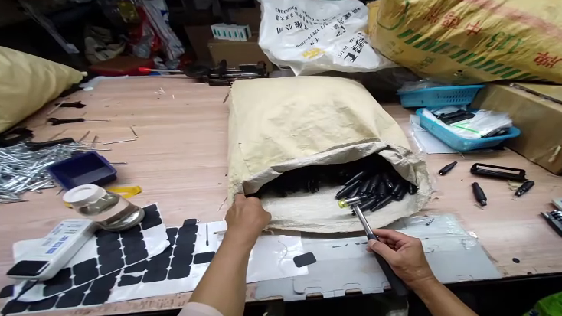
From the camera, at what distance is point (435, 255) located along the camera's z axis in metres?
0.40

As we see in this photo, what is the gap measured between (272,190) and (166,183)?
274mm

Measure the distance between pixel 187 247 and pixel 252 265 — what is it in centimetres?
14.1

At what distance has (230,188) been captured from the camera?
55.3 centimetres

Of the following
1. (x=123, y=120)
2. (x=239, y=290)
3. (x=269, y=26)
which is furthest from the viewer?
(x=269, y=26)

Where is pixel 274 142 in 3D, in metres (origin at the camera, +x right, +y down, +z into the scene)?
(-0.013, -0.046, 0.578)

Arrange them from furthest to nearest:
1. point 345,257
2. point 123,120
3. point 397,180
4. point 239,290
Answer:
point 123,120
point 397,180
point 345,257
point 239,290

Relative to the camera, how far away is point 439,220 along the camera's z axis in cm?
46.0

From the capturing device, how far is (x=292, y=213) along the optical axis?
51.3cm

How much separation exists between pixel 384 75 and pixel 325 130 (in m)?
0.45

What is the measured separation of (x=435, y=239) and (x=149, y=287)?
53.6 centimetres

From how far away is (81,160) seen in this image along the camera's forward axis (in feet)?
2.28

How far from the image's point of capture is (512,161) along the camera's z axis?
0.57 m

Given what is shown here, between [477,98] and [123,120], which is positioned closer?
[477,98]

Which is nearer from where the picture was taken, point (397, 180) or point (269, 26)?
point (397, 180)

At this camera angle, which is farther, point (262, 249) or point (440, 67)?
point (440, 67)

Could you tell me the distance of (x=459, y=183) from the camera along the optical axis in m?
0.54

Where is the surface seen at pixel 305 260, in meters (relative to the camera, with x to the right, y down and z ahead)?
(0.043, 0.248, 0.418)

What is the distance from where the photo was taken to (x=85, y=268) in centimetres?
46.9

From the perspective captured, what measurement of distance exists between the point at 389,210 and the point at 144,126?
0.83 m

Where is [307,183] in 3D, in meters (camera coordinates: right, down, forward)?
(0.063, 0.078, 0.561)

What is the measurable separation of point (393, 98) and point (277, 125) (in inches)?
20.51

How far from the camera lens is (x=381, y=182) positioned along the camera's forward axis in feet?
1.74
